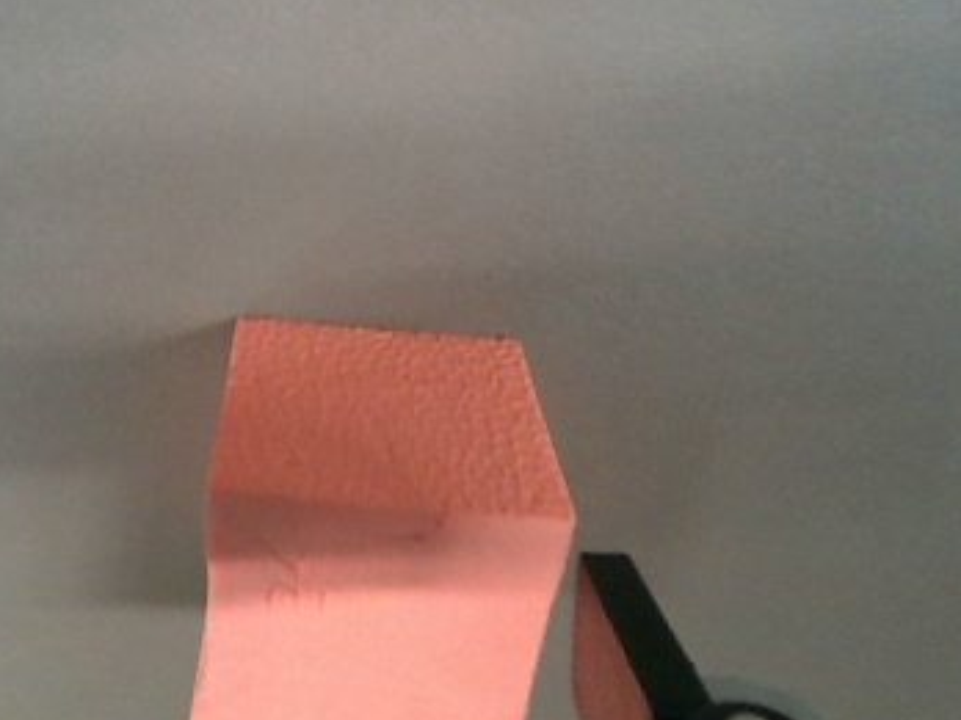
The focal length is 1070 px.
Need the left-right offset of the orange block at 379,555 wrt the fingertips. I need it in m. right: 0.017 m
